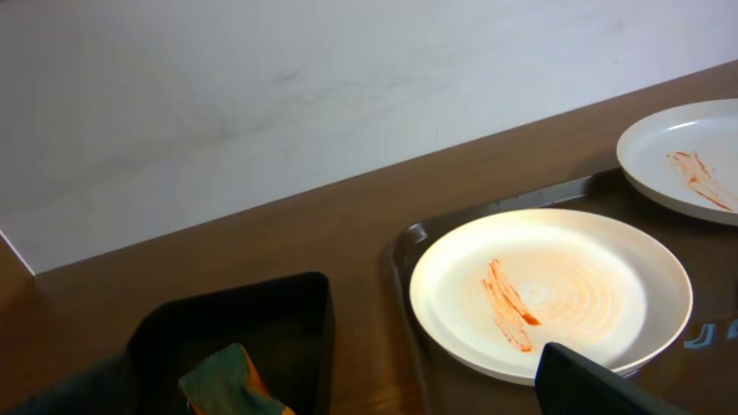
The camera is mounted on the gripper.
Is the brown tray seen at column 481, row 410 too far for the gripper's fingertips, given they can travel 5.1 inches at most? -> yes
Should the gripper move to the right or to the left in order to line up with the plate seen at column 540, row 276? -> right
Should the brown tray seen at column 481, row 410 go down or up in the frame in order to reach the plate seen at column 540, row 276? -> up
